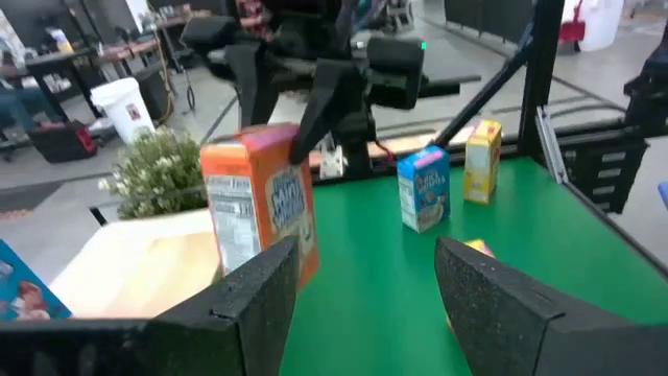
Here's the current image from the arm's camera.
<question>the move, not forward, that aims the claw at the blue cardboard box at (28, 302)? (in centimetres) Use a full sentence.</question>
<answer>Move 27.6 cm to the left and 13.3 cm down to align with the blue cardboard box at (28, 302).</answer>
<question>how far till the fingertips are even with the blue cardboard box at (28, 302)
(in centimetres) Tell me briefly.</question>
<answer>Something like 14.1 cm.</answer>
